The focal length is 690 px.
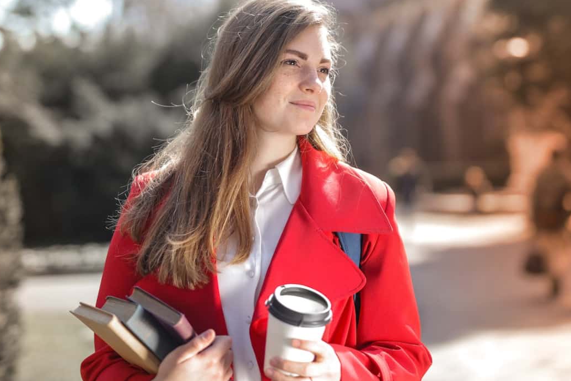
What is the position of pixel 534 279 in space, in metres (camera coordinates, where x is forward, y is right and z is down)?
(12.88, 4.60, 1.65)

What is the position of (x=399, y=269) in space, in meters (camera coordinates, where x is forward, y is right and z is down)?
(1.85, 0.30, 0.21)

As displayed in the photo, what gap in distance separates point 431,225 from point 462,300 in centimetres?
1200

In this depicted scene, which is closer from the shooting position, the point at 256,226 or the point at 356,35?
the point at 256,226

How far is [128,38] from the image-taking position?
772 inches

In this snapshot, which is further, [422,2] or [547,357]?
[422,2]

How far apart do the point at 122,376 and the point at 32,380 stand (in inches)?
226

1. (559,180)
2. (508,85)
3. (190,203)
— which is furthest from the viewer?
(508,85)

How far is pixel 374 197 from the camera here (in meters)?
1.92

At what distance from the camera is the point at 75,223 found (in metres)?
18.9

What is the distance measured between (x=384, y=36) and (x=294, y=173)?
5087 centimetres

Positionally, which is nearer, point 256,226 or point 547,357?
point 256,226

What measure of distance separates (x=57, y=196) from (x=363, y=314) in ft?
59.0

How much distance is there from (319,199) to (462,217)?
23.9 metres

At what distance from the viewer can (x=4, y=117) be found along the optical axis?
17468 millimetres

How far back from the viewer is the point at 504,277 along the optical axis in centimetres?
1328

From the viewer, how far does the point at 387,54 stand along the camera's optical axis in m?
49.7

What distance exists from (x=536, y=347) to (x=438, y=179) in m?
28.3

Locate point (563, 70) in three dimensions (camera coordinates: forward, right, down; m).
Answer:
(15.25, 6.07, -2.61)

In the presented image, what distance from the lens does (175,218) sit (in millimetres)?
1857

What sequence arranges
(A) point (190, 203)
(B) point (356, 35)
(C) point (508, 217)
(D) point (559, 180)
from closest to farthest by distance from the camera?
(A) point (190, 203) < (D) point (559, 180) < (C) point (508, 217) < (B) point (356, 35)

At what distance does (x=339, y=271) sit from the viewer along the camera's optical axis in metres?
1.80

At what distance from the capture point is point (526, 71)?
54.7 feet
